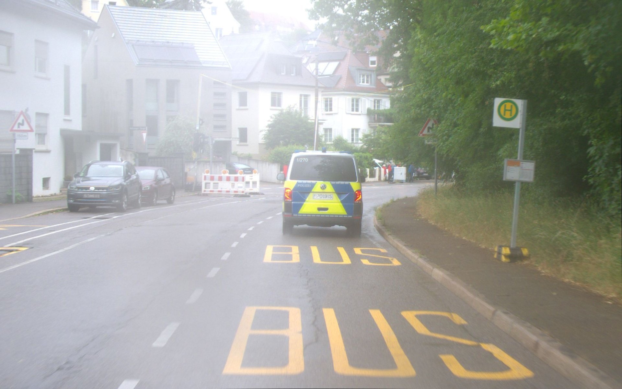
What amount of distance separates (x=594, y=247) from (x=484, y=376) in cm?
708

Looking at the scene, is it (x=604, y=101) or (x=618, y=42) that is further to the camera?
(x=604, y=101)

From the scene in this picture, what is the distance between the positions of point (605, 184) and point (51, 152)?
28591mm

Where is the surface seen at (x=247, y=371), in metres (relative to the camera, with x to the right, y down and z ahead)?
(-0.47, 1.37, 8.50)

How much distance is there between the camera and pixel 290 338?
10.2 metres

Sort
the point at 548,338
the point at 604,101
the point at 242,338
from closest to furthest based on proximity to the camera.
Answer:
the point at 548,338 → the point at 242,338 → the point at 604,101

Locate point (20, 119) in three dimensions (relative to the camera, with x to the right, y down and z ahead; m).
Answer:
(-10.97, -2.70, 42.21)

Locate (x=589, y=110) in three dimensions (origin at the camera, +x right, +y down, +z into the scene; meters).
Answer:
(4.53, -1.29, 17.90)

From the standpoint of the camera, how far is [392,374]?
849 cm

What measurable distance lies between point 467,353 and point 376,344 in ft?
2.72

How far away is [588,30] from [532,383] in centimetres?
826

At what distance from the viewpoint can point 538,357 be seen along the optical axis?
367 inches

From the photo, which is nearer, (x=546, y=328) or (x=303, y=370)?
(x=303, y=370)

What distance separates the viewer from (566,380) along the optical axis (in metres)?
8.27

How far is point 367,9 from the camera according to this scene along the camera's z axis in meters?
39.4

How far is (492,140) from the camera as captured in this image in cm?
2549

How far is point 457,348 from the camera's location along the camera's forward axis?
391 inches

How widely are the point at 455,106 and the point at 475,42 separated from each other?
37.9ft

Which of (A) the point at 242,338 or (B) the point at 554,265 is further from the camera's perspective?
(B) the point at 554,265

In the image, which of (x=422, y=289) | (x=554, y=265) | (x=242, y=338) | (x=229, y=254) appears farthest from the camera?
(x=229, y=254)

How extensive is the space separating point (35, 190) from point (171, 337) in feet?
97.7

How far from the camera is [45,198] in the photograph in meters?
40.9

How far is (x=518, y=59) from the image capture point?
19677 millimetres
